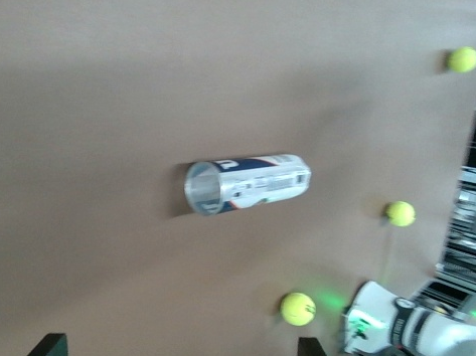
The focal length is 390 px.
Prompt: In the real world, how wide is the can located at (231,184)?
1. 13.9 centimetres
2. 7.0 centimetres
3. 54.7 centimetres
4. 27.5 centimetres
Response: 2.

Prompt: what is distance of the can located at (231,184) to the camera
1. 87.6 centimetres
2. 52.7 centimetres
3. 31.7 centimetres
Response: 2.

